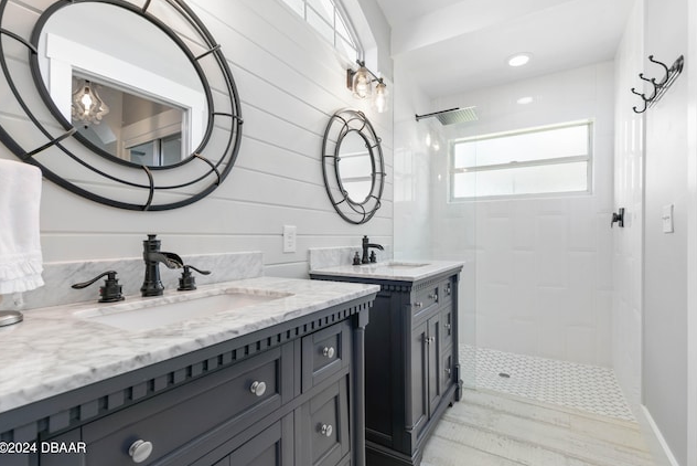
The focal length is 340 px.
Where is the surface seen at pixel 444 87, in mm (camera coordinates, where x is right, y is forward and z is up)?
(880, 3083, 1320)

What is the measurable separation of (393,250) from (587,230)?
1613 mm

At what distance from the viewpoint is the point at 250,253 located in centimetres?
138

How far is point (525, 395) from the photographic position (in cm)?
226

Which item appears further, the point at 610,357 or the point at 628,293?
the point at 610,357

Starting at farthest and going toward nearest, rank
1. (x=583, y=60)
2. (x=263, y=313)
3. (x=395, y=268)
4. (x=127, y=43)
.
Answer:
(x=583, y=60) → (x=395, y=268) → (x=127, y=43) → (x=263, y=313)

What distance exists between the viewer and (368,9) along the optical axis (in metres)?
2.27

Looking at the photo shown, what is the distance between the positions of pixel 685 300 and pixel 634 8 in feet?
5.85

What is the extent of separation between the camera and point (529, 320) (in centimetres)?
293

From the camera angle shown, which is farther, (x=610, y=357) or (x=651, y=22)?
(x=610, y=357)

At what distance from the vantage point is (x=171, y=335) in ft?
1.92

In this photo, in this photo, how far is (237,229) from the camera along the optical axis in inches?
52.8

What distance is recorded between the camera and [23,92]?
2.67ft

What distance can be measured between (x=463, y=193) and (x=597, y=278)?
1.24 m

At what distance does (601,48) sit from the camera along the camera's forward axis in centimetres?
245

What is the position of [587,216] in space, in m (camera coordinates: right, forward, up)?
(1.92, 2.72, 0.13)

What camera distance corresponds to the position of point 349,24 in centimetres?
219

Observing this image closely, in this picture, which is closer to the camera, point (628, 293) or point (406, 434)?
point (406, 434)

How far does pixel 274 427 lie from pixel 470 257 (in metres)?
2.25

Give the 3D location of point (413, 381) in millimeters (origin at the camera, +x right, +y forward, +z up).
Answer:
(298, 1558, -684)

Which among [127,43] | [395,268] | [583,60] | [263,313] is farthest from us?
[583,60]

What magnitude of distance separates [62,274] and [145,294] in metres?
0.19

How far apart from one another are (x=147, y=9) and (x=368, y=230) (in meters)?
1.56
